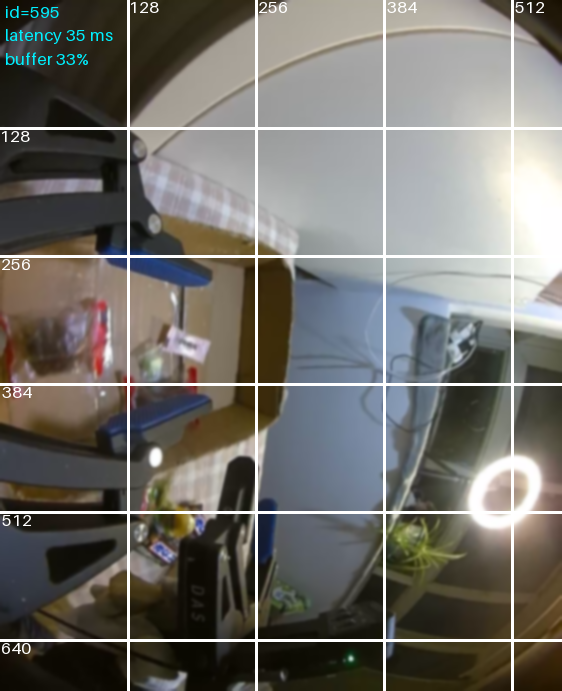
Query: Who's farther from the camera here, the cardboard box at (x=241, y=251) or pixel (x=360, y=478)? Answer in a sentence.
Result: Given the cardboard box at (x=241, y=251) and pixel (x=360, y=478), the farther one from the lens is pixel (x=360, y=478).
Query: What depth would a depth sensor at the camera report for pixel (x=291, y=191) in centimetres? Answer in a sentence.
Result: In this image, the depth of pixel (x=291, y=191) is roughly 25.2 centimeters.
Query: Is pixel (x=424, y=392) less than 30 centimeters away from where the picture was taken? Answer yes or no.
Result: no
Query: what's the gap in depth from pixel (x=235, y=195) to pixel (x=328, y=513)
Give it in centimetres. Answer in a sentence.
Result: Compared with pixel (x=235, y=195), pixel (x=328, y=513) is farther from the lens by 42.9 centimeters.
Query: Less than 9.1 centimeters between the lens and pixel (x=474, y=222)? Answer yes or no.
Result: no
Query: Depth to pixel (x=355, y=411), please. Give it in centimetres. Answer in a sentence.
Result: The camera depth at pixel (x=355, y=411) is 68.1 centimeters.
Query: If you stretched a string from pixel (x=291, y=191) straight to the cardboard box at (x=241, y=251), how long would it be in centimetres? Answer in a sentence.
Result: The distance of pixel (x=291, y=191) from the cardboard box at (x=241, y=251) is about 9.7 centimeters.
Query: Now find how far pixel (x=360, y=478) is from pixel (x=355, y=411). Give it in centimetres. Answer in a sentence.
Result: The real-world distance between pixel (x=355, y=411) and pixel (x=360, y=478) is approximately 19.9 centimeters.
